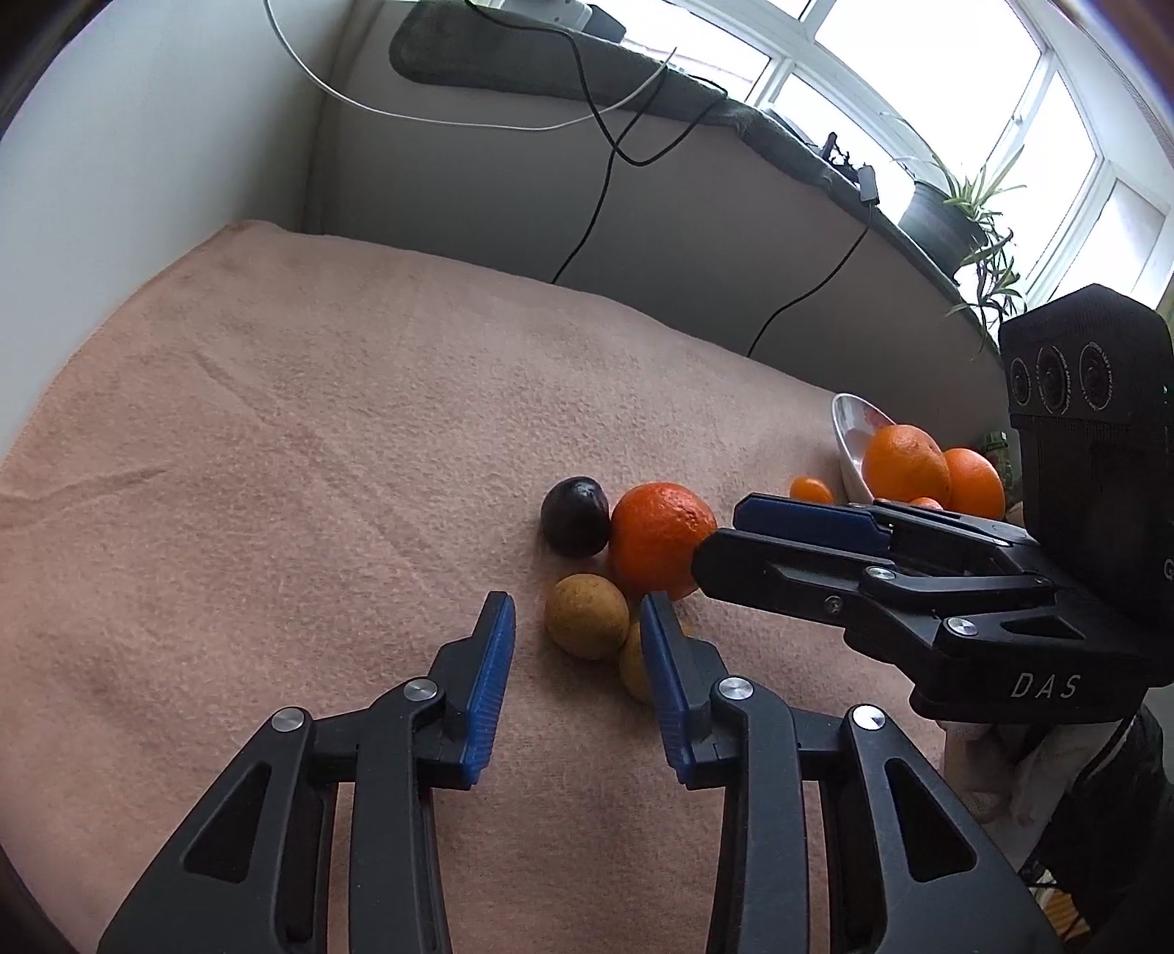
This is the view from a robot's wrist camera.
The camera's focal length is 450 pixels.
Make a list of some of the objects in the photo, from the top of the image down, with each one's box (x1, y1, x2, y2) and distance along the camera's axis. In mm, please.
white bowl: [831, 393, 895, 506]; 297 mm
orange fruit: [861, 424, 950, 503]; 230 mm
black round fruit: [540, 476, 610, 558]; 148 mm
orange fruit: [608, 481, 717, 600]; 139 mm
brown round fruit: [544, 574, 629, 660]; 124 mm
brown round fruit: [619, 621, 652, 704]; 122 mm

